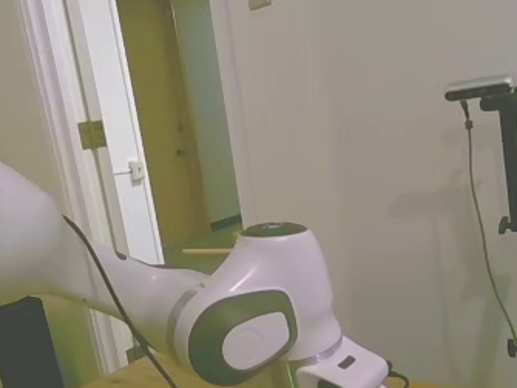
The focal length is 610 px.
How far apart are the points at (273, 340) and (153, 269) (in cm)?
16.1
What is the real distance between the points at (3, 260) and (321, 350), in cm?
31.1
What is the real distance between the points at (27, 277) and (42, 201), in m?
0.057
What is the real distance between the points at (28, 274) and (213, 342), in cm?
16.5
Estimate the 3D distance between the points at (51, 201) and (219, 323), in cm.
17.2
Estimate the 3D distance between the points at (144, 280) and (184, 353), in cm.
10.9
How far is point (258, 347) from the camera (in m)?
0.554
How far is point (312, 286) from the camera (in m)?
0.594
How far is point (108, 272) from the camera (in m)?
0.592
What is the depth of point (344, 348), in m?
0.634
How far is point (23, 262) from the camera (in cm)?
43.8
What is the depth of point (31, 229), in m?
0.437
